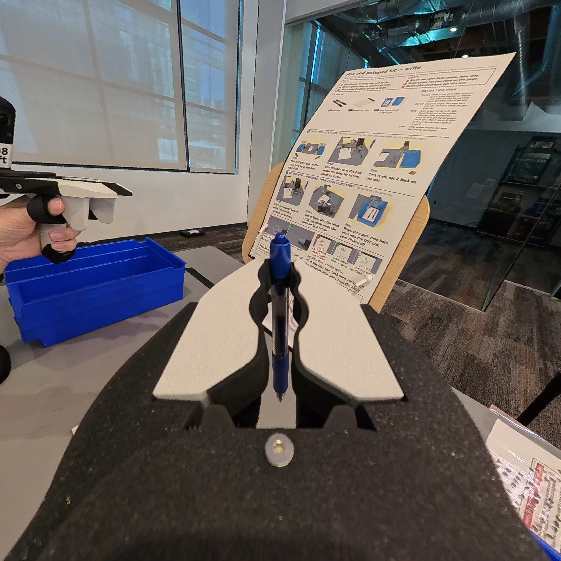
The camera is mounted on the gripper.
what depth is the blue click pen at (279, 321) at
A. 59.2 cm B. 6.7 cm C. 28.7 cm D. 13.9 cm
D. 13.9 cm

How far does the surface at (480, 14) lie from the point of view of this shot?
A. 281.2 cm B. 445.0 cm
A. 281.2 cm

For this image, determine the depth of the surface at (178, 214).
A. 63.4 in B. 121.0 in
B. 121.0 in

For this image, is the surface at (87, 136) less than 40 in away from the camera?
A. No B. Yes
A. No

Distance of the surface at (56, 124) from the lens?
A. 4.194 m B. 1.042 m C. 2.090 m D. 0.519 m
C. 2.090 m

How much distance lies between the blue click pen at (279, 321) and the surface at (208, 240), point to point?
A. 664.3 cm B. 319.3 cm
B. 319.3 cm

